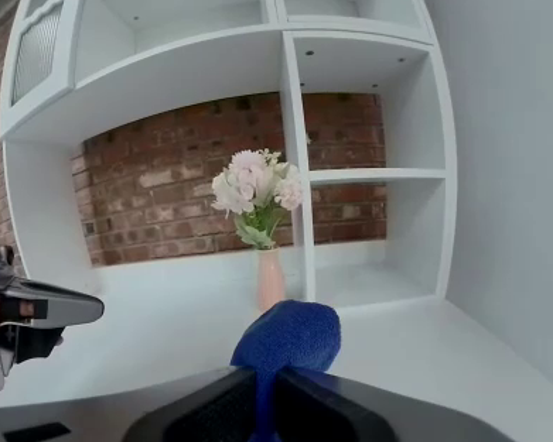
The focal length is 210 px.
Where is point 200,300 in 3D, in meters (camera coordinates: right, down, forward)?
(-0.185, 0.187, 0.472)

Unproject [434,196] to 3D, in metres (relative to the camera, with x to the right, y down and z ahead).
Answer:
(0.304, -0.057, 0.369)

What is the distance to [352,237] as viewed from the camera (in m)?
0.67

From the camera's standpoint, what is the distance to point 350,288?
43.7 cm

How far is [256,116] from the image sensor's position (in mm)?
617

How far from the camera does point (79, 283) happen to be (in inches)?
20.20

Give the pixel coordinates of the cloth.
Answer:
(265,390)

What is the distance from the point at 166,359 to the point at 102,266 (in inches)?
21.55

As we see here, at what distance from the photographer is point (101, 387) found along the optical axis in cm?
19.5

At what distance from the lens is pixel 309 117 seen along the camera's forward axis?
62.1 cm

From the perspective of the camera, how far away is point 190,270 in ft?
1.91

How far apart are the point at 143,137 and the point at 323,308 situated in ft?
2.44

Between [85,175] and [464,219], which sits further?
[85,175]

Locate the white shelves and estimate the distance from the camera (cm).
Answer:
(350, 122), 62.4 cm

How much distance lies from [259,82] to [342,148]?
0.30 meters

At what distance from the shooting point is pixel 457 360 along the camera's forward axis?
0.686 feet

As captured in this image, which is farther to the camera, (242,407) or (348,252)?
(348,252)

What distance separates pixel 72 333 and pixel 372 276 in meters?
0.73

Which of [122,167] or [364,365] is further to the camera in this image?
[122,167]
